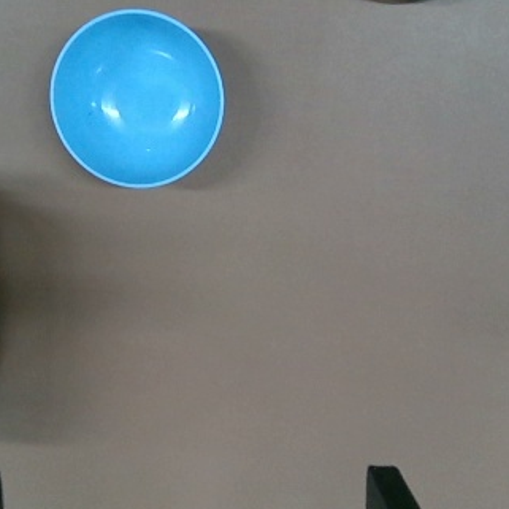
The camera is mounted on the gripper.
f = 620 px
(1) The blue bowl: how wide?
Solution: 13.3 cm
